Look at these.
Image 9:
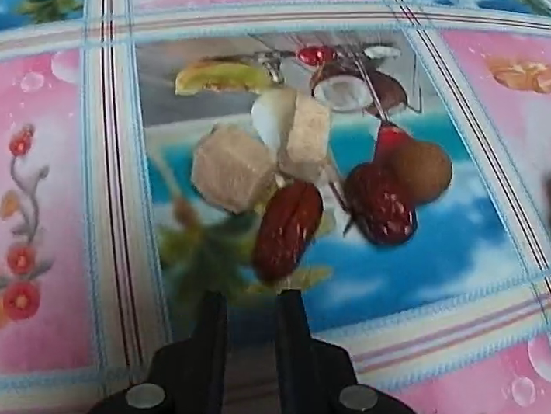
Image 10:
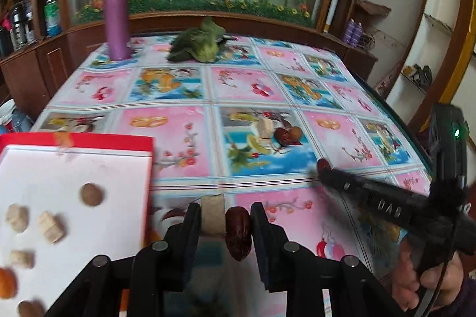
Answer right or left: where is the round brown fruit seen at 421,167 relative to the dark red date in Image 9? Right.
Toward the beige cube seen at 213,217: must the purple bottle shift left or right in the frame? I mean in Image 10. Right.
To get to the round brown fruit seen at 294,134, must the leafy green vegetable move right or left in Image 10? Right.
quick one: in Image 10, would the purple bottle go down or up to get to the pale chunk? Down.
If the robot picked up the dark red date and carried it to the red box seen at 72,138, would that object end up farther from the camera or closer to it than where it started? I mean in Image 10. Farther.
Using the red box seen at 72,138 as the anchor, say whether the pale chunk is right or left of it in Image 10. Right.
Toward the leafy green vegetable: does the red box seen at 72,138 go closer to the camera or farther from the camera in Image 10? Farther.
